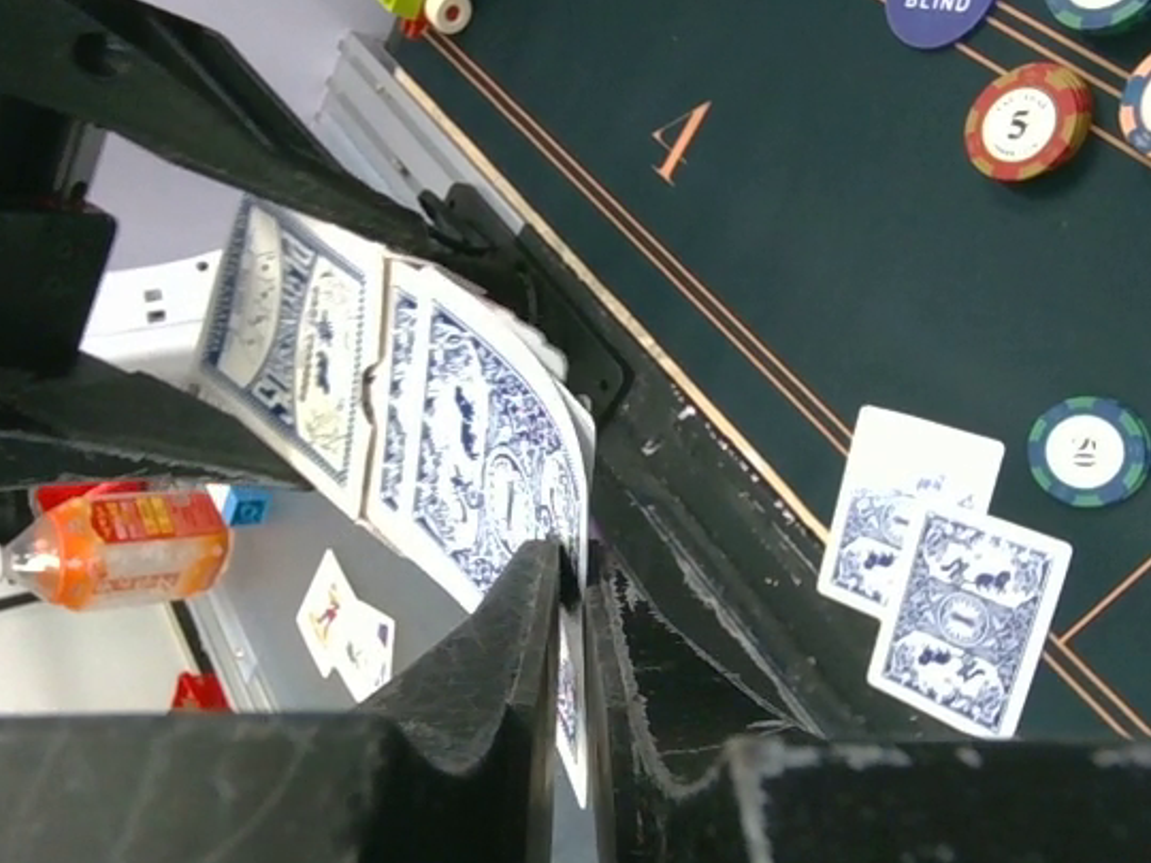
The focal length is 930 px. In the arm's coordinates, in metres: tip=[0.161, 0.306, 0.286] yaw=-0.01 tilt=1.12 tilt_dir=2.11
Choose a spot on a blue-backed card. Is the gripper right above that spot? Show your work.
Blue-backed card: at (979, 572)
Where the gripper would land: (1119, 552)
Offset right in the picture ~ -0.052 m
Offset up in the picture ~ -0.010 m
Picture right, in the arm's axes = (cos(yaw), sin(yaw)) = (cos(-0.01), sin(-0.01)) = (1.000, -0.010)
Picture up, in the arm's axes = (-sin(yaw), cos(yaw)) = (0.010, 1.000)
Move = offset right * picture right + offset up * picture up = -0.052 * (1.000, -0.010) + (-0.010) * (0.010, 1.000) = (-0.052, -0.009) m
Target = tip + move = (0.161, 0.306) + (-0.052, -0.009) = (0.109, 0.297) m
Length of the move = sqrt((-0.052)**2 + (-0.009)**2) = 0.053 m
Lined up (within 0.02 m)? 0.053 >= 0.02, so no
